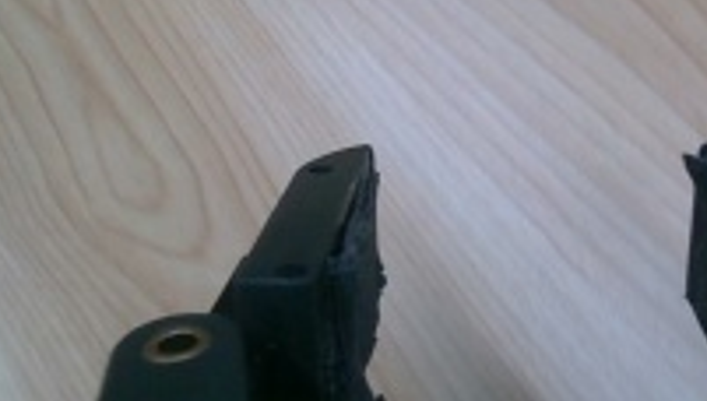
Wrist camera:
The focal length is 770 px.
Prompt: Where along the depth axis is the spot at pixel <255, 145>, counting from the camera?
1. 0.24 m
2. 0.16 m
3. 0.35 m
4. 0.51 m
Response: 2

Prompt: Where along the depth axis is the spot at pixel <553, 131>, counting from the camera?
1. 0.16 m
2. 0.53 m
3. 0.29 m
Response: 1

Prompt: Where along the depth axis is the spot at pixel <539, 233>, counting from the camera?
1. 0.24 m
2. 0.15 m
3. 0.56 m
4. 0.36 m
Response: 2

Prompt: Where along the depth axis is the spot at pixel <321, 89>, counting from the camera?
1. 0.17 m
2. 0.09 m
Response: 1

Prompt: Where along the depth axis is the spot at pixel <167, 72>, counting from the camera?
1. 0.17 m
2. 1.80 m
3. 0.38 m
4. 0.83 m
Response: 1

